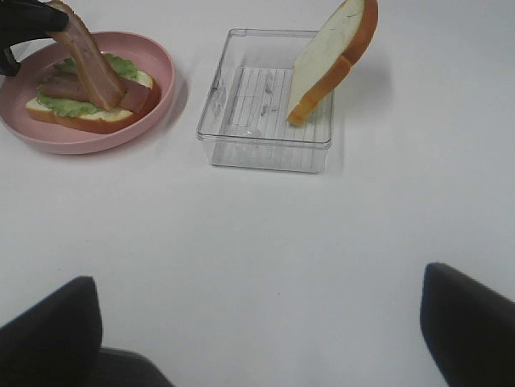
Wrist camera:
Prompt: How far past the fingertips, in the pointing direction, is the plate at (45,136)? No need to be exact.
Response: 15 inches

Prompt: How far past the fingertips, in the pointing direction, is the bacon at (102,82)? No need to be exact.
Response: 15 inches

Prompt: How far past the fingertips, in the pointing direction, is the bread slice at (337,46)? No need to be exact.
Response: 13 inches

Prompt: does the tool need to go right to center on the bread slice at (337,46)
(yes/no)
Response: yes

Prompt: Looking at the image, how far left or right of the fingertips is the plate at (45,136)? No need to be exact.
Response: 9 inches left

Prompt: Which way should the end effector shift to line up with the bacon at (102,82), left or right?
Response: left

